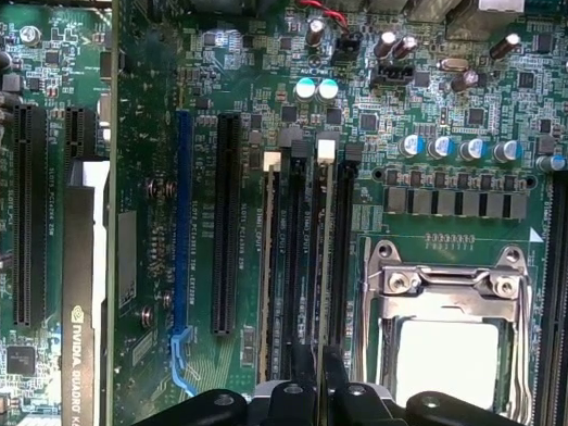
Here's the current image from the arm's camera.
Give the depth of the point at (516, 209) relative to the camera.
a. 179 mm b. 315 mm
a

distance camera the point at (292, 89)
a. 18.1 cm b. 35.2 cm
a

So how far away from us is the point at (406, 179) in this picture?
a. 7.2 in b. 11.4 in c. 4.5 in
a

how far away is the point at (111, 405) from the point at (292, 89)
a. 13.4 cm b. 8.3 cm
a

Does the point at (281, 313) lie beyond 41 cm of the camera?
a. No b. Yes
a

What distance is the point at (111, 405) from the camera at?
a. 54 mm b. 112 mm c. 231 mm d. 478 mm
b

